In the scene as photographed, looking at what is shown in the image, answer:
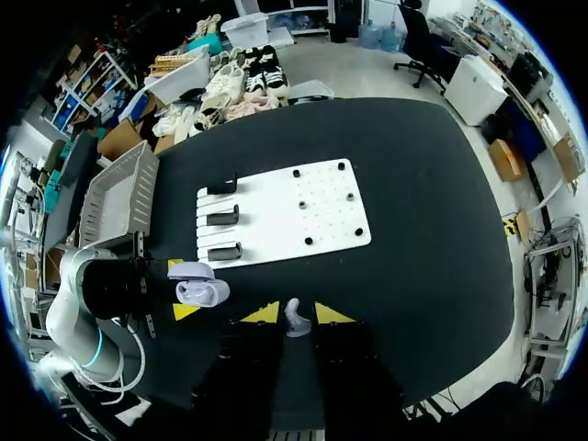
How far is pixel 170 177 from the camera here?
38.0cm

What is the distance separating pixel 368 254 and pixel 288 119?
0.324 m

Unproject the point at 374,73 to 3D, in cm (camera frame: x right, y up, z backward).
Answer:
(80.5, 165.7, -142.8)

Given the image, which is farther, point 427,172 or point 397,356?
point 427,172

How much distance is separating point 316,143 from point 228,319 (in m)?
0.365

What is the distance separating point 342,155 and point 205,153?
30.0 cm

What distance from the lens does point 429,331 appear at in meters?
0.254

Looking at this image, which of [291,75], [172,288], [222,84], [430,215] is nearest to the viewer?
[172,288]

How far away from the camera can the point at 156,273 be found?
16.5 centimetres

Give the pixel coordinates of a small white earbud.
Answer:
(294, 318)

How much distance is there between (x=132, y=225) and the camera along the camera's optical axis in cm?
29.2

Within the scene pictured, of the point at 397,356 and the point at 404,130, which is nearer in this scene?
the point at 397,356

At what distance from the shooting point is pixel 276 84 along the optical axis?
2.198 feet

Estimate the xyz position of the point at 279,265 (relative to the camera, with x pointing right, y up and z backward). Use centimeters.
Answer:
(-2.9, -5.7, -30.8)

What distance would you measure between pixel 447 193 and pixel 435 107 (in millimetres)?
291

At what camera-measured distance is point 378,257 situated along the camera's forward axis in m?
0.295

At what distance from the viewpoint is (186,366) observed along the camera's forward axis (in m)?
0.276

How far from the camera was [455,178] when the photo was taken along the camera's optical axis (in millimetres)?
310
